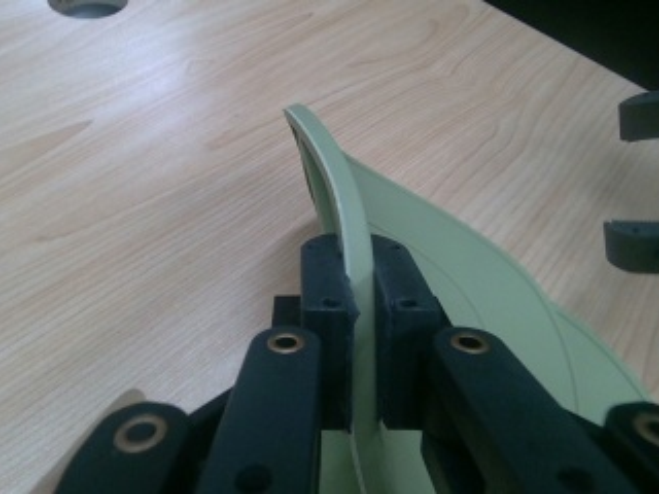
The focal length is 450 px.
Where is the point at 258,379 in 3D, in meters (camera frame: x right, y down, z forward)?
(-0.010, 0.019, 0.064)

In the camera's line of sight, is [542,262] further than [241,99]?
No

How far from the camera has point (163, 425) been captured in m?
0.06

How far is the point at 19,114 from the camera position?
219 mm

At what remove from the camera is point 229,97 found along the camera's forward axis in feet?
0.83

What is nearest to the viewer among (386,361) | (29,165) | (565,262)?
(386,361)

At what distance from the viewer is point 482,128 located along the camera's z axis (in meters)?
0.28

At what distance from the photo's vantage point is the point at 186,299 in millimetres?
181

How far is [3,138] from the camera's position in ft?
0.68

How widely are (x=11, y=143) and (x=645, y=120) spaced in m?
0.32

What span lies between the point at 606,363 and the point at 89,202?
0.779 ft

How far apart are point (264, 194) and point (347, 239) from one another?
0.13 metres

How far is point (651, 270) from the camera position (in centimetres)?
18.6

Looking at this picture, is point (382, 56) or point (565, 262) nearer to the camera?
point (565, 262)

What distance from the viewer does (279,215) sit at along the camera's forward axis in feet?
0.70

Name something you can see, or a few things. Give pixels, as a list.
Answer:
- green mat (482, 287)

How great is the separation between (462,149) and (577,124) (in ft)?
0.30

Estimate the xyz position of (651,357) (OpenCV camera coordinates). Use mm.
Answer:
(144, 49, 207)
